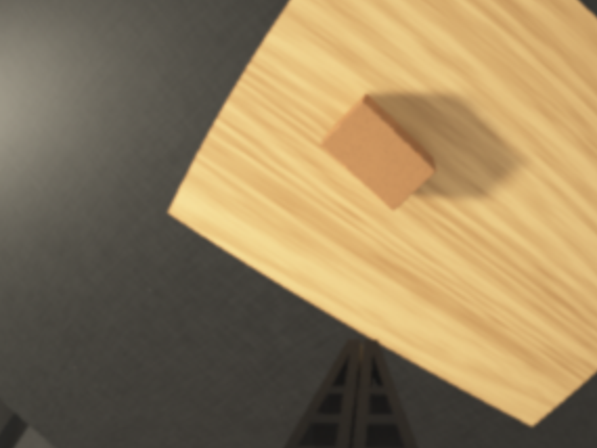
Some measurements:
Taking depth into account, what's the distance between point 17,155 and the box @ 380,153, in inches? About 14.3 inches.
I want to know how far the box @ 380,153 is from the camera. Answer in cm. Approximately 32.9 centimeters.
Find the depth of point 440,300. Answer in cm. Estimated at 41.0 centimeters.
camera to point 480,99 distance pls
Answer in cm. Looks like 33.5 centimeters.
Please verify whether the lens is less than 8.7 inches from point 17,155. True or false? False
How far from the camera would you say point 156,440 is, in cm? About 57.0 centimeters from the camera.
